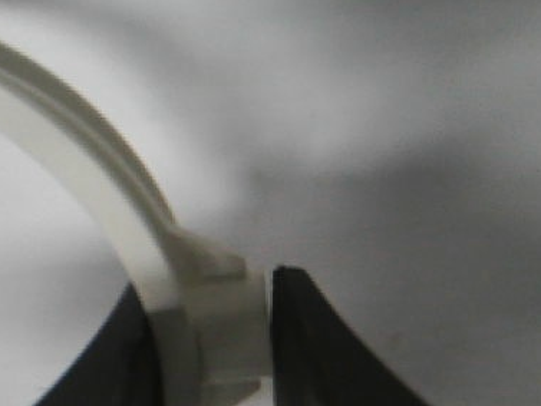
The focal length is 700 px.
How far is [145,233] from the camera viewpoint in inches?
4.01

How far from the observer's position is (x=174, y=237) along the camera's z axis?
107 millimetres

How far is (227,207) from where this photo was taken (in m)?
0.154

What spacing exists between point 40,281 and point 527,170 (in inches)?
4.23

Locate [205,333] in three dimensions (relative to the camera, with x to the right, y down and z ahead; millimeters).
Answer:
(-10, 20, 111)

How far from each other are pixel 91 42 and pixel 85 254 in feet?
0.156

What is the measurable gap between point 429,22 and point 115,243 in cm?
7.8

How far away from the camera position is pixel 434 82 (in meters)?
0.145

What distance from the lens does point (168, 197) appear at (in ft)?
0.503

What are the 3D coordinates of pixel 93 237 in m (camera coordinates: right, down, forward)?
(-0.039, 0.008, 0.156)

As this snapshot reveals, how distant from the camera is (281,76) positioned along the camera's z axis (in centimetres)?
14.5

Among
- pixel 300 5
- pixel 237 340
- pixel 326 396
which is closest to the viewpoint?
pixel 326 396

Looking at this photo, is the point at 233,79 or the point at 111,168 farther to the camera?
the point at 233,79

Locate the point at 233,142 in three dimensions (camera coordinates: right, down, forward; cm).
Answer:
(-0.8, -1.3, 14.9)

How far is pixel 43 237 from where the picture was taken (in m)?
0.156

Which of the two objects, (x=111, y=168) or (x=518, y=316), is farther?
(x=518, y=316)

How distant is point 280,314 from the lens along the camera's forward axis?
0.341 ft

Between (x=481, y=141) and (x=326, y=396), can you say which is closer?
(x=326, y=396)

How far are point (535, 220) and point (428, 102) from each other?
0.033 m

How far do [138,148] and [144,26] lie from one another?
26mm

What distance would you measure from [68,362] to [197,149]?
0.060 metres

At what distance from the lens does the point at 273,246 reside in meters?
0.156

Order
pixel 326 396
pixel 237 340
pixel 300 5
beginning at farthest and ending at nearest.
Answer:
1. pixel 300 5
2. pixel 237 340
3. pixel 326 396
